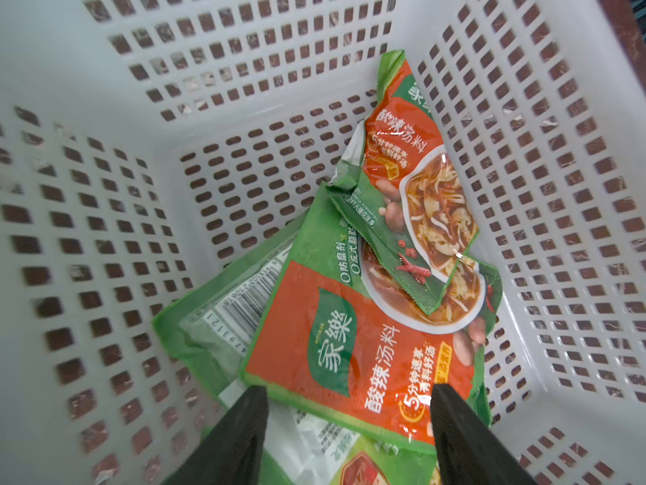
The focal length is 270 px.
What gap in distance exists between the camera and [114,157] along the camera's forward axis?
0.512ft

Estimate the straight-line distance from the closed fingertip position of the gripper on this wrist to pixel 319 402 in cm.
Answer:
4.7

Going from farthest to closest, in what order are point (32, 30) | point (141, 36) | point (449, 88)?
point (449, 88) > point (141, 36) > point (32, 30)

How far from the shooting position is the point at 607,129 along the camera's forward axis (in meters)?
0.119

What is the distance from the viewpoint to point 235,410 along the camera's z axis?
8.2cm

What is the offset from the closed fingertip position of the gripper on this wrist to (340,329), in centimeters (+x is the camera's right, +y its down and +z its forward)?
(0.1, -0.6, 5.4)

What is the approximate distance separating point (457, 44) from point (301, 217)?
0.483 ft

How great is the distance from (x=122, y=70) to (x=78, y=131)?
3.7cm

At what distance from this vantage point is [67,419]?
9.6 cm

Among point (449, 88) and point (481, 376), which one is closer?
point (481, 376)

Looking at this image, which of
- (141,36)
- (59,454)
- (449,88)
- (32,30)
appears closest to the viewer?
(59,454)

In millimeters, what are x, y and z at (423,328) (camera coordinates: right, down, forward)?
(61, 49, 159)

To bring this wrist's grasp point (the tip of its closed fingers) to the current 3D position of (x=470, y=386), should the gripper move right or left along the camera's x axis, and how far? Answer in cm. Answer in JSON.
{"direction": "right", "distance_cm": 7.7}

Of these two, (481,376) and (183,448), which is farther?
(481,376)

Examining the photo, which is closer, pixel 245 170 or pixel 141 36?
pixel 141 36

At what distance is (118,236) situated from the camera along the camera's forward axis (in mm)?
141

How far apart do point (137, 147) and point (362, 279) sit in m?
0.154

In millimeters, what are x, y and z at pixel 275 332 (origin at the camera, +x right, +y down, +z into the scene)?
(-23, 42, 138)

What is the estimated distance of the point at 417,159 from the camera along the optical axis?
18.8 cm

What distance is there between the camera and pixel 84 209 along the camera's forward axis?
0.129 meters

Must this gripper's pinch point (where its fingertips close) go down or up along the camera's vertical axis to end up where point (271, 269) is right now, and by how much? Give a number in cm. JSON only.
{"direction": "up", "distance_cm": 3.6}

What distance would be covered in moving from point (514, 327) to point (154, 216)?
0.846 feet

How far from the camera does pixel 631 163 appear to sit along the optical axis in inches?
4.55

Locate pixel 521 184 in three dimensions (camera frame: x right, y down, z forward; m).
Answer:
(0.128, -0.035, 0.163)

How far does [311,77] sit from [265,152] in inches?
2.32

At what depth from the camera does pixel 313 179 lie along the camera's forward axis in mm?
199

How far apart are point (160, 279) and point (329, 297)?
0.299ft
